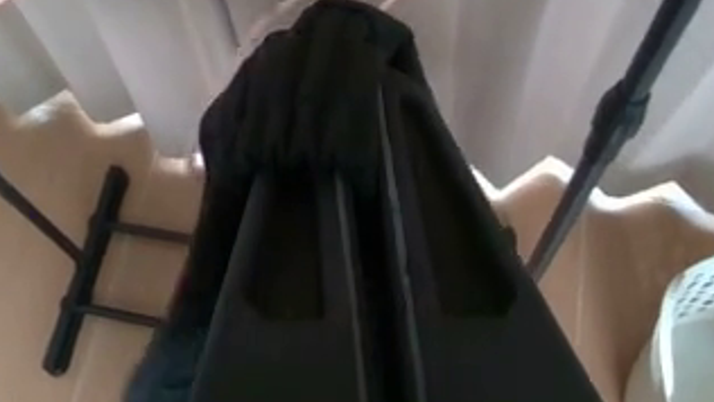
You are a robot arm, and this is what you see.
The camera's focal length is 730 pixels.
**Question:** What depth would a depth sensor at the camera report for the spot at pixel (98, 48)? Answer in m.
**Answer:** 1.19 meters

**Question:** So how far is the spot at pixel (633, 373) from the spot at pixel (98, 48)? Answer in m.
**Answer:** 1.02 meters

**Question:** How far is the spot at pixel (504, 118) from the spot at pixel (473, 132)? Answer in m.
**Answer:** 0.11 meters

